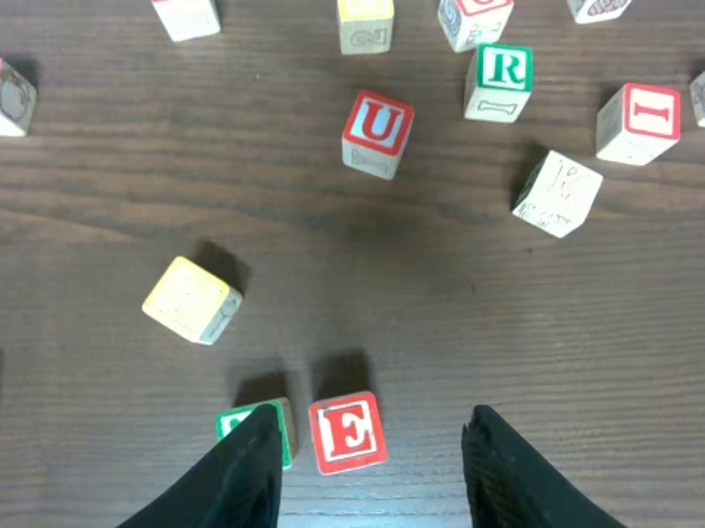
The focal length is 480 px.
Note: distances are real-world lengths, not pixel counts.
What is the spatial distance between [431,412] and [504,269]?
8.5cm

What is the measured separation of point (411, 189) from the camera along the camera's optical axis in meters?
0.264

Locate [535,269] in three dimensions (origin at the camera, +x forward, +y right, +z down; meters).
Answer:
(0.254, 0.099, 0.003)

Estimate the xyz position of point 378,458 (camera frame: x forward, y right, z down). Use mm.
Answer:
(206, 11, 84)

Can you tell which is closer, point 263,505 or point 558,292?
point 263,505

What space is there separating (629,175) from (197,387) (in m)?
0.262

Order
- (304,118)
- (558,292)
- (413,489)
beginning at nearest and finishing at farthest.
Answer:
(413,489) < (558,292) < (304,118)

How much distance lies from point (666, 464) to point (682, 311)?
3.13 inches

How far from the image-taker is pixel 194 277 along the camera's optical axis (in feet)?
0.730

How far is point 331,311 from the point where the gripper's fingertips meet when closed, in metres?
0.155

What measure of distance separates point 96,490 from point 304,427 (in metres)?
0.103

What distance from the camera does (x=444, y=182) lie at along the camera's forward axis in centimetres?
26.5

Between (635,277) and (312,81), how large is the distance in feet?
0.697

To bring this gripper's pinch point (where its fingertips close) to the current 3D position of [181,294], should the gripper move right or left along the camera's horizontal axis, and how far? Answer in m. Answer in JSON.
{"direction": "left", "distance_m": 0.081}

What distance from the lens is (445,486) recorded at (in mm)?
230

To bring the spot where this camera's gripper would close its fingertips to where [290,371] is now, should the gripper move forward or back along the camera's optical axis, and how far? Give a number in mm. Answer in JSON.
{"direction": "forward", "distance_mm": 147}

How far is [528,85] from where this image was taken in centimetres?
24.6

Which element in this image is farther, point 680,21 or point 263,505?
point 680,21

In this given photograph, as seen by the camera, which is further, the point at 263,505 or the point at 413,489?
the point at 413,489

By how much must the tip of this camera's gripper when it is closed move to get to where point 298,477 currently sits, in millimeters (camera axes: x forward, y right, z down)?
(136, -28, 70)

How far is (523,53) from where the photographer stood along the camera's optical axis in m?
0.250

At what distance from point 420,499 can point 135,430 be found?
143mm

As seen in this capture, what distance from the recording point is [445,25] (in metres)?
0.281

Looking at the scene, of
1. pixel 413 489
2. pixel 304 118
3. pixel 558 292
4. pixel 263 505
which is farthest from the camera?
pixel 304 118

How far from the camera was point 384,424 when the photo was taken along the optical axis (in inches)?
9.31

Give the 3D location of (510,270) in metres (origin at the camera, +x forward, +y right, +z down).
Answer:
(0.254, 0.085, 0.004)

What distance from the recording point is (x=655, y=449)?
23.4cm
